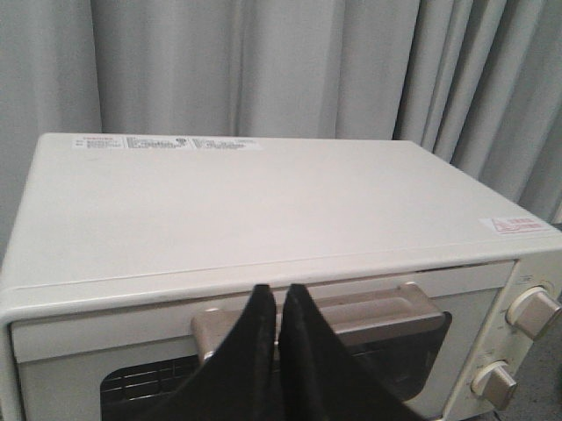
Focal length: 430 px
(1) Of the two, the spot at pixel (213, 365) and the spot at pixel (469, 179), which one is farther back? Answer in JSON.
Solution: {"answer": "spot at pixel (469, 179)"}
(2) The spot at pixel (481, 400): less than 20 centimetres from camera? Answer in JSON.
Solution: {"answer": false}
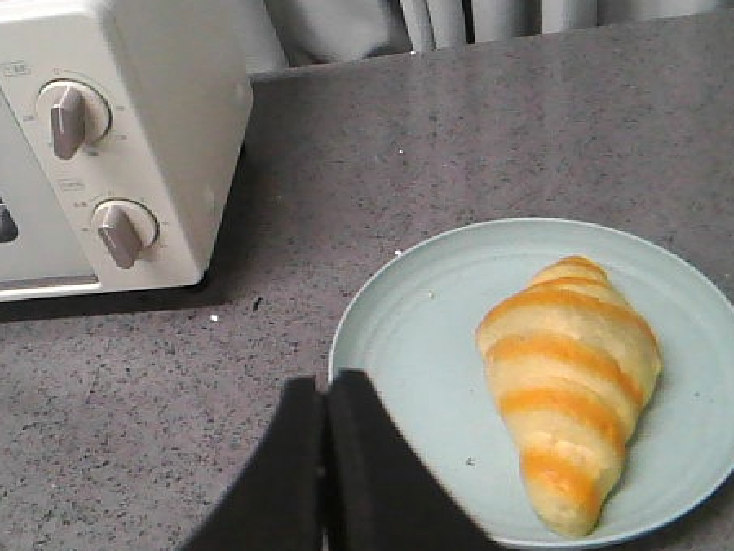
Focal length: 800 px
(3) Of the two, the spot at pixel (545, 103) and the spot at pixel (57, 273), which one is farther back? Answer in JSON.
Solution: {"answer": "spot at pixel (545, 103)"}
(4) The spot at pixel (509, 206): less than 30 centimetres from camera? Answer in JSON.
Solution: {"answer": false}
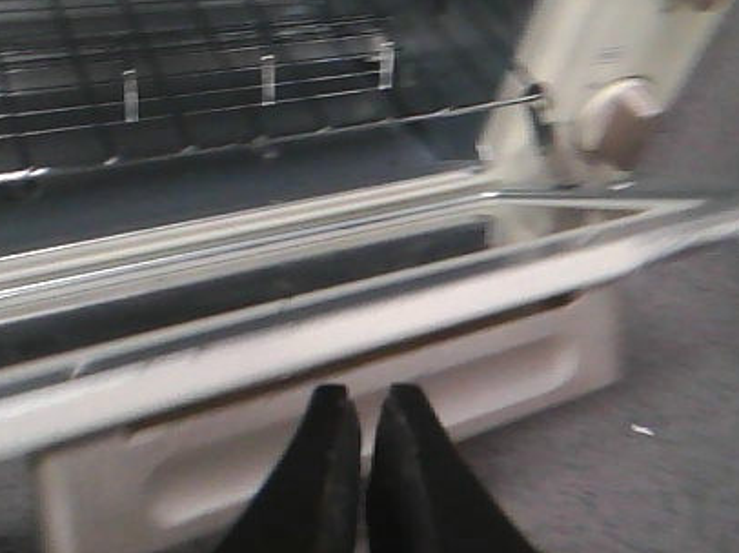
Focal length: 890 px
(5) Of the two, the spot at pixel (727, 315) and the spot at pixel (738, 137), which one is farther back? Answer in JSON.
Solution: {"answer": "spot at pixel (738, 137)"}
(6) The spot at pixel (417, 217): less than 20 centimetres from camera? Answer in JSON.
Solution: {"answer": false}
